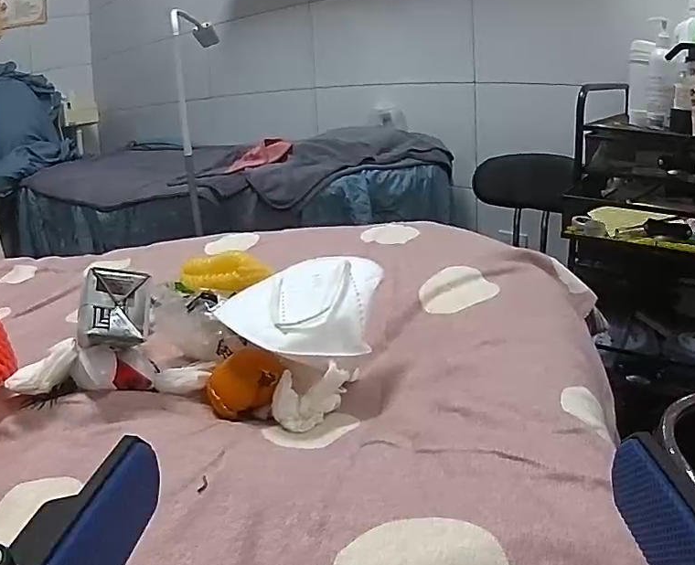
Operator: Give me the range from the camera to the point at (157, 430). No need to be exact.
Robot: Roughly 33 centimeters from the viewpoint.
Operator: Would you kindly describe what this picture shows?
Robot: Open blue gripper jaws face a bed with a pink spotted cover and a pile of assorted items on it, with another bed, a lamp, a black seat and a black cart of bottles behind.
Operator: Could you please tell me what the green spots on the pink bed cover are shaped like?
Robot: The spots are cream, not green; they're roundish.
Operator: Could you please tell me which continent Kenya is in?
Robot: Kenya is in Africa.
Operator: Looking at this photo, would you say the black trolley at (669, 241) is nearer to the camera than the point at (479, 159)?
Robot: Yes
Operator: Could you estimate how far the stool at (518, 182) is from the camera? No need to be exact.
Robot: Roughly 123 centimeters.
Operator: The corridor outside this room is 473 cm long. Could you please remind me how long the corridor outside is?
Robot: 473 cm
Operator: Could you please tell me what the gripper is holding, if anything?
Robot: The gripper isn't holding anything; its jaws are open and empty.
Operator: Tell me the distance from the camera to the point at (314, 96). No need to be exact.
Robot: 182 centimeters.
